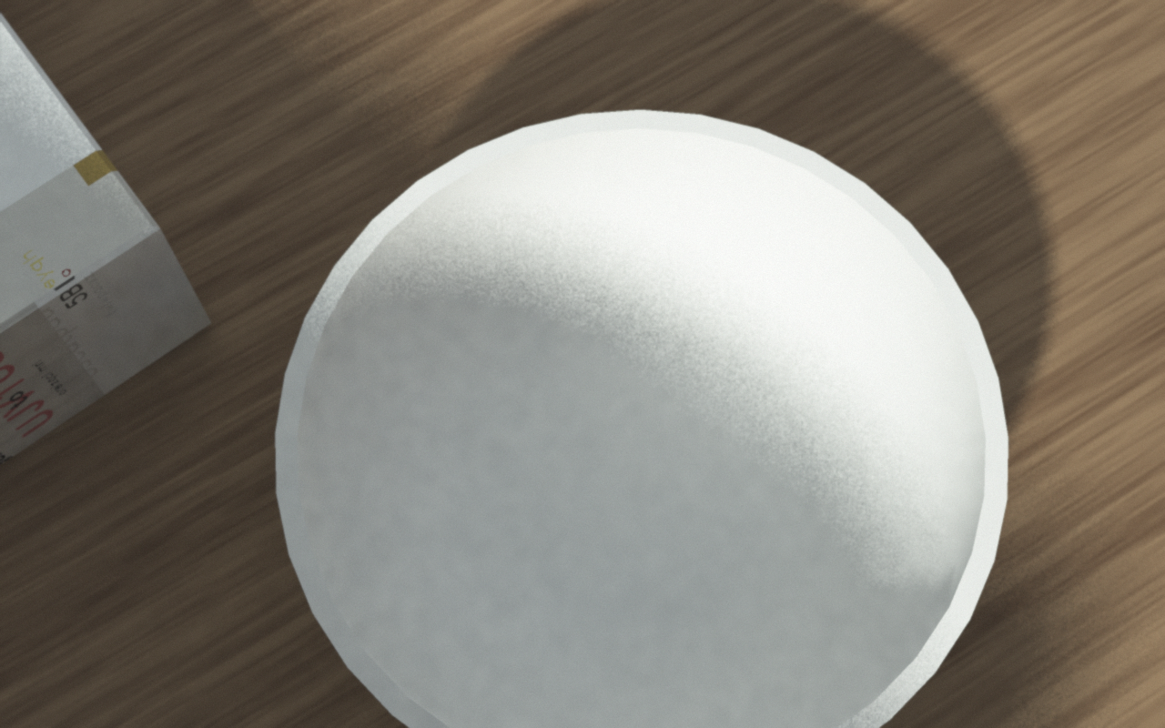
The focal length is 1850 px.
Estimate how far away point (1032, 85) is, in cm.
30.4
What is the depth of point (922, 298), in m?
0.260
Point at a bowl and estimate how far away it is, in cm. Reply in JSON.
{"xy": [641, 439], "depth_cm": 27.9}
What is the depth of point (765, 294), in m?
0.280
